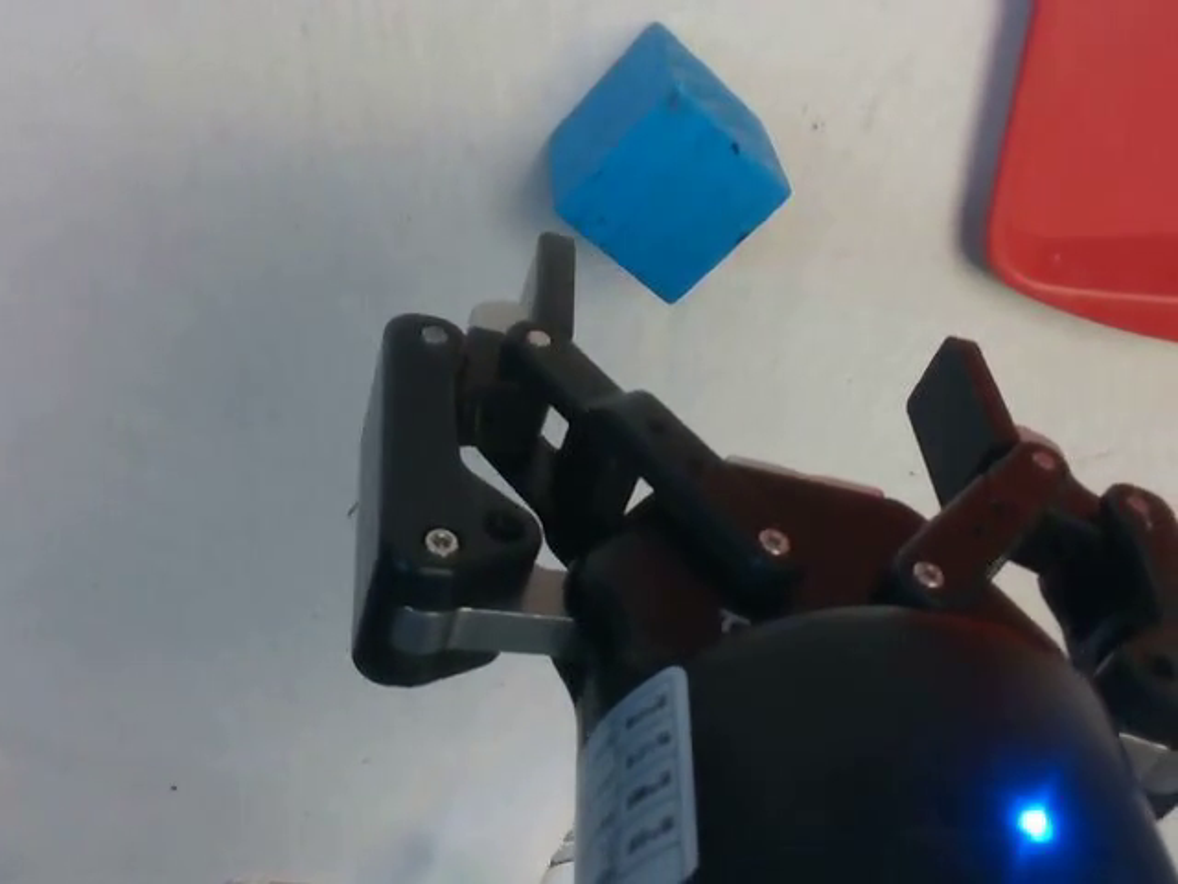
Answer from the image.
the large blue block - width: 69 mm.
the large blue block/the red tray farther from lens: The red tray.
